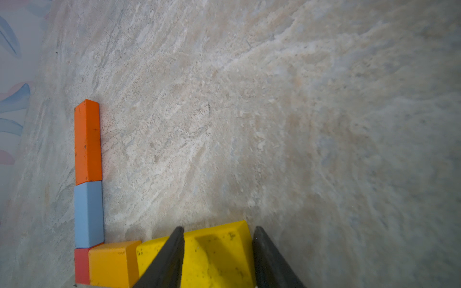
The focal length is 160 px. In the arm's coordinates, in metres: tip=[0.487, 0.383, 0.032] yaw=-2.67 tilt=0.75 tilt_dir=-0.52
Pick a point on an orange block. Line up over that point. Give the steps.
Orange block: pixel (88, 166)
Spot straight below the gripper: (221, 235)
Error right in the picture ≈ -0.158 m
Error up in the picture ≈ 0.039 m
Picture right, in the arm's axes = (cos(yaw), sin(yaw)) = (cos(-2.67), sin(-2.67)) = (-0.891, -0.454)
Picture up, in the arm's axes = (-sin(yaw), cos(yaw)) = (0.454, -0.891)
Move = error right × picture right + error up × picture up = -0.158 × (-0.891, -0.454) + 0.039 × (0.454, -0.891) = (0.158, 0.037) m
New position = tip + move = (0.487, 0.383) + (0.158, 0.037) = (0.645, 0.420) m
Distance to move = √(0.158² + 0.037²) = 0.162 m
Lined up to begin with (within 0.02 m)? 0.162 ≥ 0.02, so no
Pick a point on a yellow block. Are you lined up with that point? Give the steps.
Yellow block: pixel (112, 258)
Spot straight below the gripper: (221, 235)
Error right in the picture ≈ -0.103 m
Error up in the picture ≈ -0.034 m
Picture right, in the arm's axes = (cos(yaw), sin(yaw)) = (cos(-2.67), sin(-2.67)) = (-0.891, -0.454)
Picture up, in the arm's axes = (-sin(yaw), cos(yaw)) = (0.454, -0.891)
Move = error right × picture right + error up × picture up = -0.103 × (-0.891, -0.454) + (-0.034) × (0.454, -0.891) = (0.076, 0.077) m
New position = tip + move = (0.487, 0.383) + (0.076, 0.077) = (0.563, 0.460) m
Distance to move = √(0.076² + 0.077²) = 0.108 m
Lined up (within 0.02 m)? 0.108 ≥ 0.02, so no
